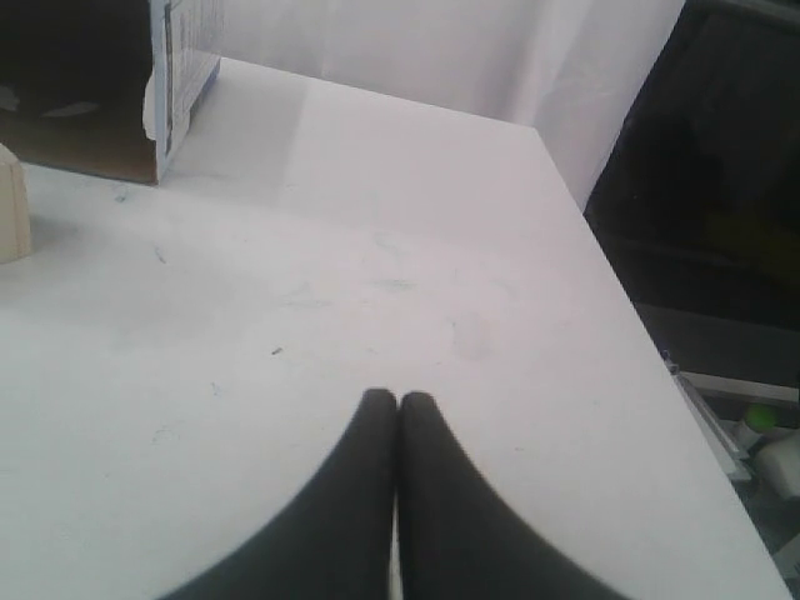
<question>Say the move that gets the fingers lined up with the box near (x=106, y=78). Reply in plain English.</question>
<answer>In the plane perpendicular to the gripper's axis, the tool must move to align with the box near (x=106, y=78) by 182 mm left and 50 mm up.</answer>
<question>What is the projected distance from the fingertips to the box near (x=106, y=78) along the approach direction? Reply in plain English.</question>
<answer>Counting only the direction the gripper points, the box near (x=106, y=78) is ahead of the jaw tips by 318 mm.</answer>
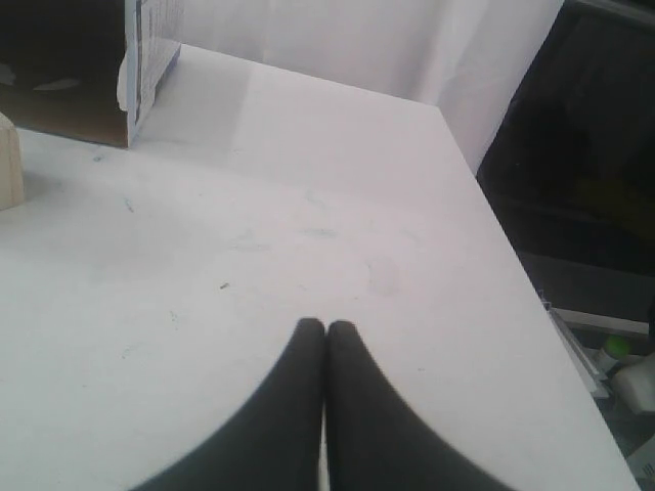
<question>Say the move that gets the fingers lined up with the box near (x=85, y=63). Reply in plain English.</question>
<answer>In the plane perpendicular to the gripper's axis, the tool must move to align with the box by 184 mm left and 50 mm up.</answer>
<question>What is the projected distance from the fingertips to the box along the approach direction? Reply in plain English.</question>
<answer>Counting only the direction the gripper points, the box is ahead of the jaw tips by 318 mm.</answer>
